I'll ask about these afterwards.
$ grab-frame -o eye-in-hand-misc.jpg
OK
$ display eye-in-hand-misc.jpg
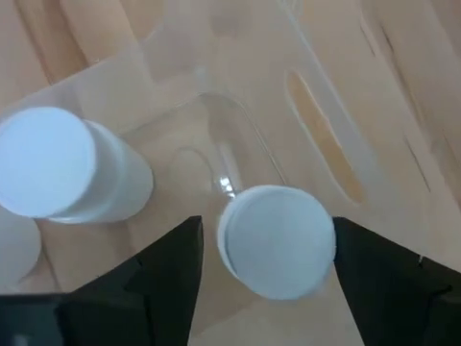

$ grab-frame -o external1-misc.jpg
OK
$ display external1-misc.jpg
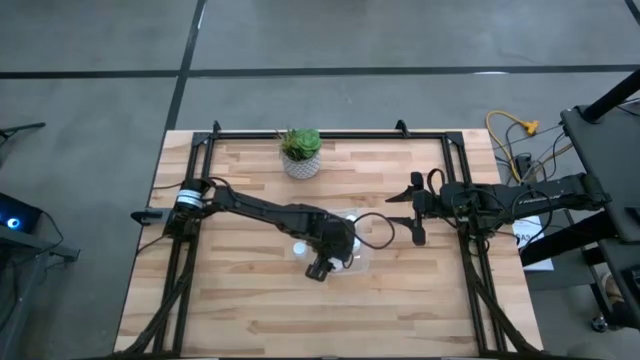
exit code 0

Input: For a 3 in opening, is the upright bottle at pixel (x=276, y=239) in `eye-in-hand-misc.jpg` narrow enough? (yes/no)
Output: Yes.
